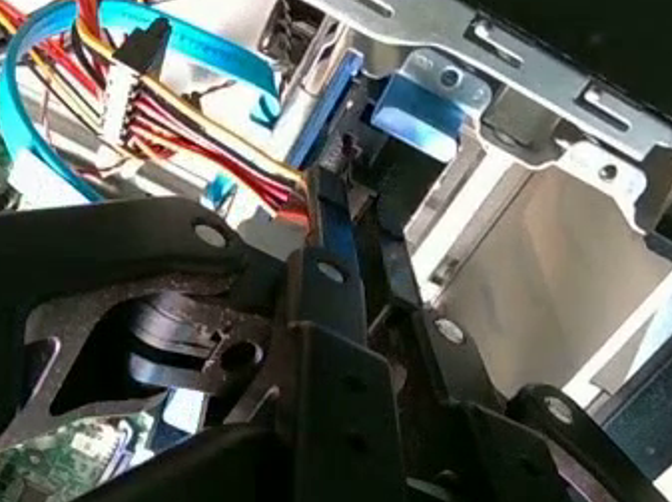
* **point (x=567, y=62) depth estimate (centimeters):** 13.5
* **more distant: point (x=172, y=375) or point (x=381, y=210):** point (x=381, y=210)
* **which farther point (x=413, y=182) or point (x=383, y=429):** point (x=413, y=182)
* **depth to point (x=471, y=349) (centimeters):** 13.1
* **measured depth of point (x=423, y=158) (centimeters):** 16.0
